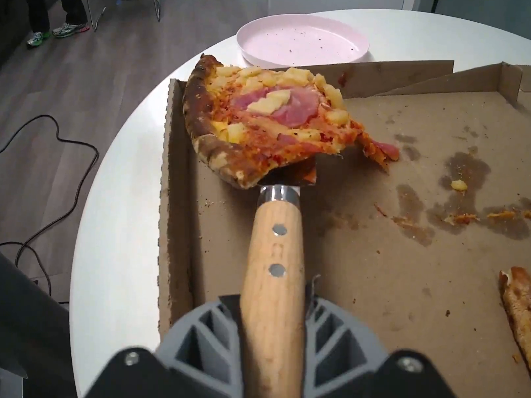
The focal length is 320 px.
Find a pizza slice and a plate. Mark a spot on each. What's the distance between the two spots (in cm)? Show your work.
Pizza slice: pixel (254, 120), depth ≈ 20.0 cm
Plate: pixel (275, 41), depth ≈ 46.6 cm
Offset across the image ≈ 19.8 cm
Depth offset = 46.6 - 20.0 = 26.6 cm
Distance = sqrt(offset across the image^2 + depth offset^2) = sqrt(19.8^2 + 26.6^2) = 33.2 cm
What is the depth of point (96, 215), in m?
0.257
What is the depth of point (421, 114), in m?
0.347
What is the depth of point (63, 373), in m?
0.437
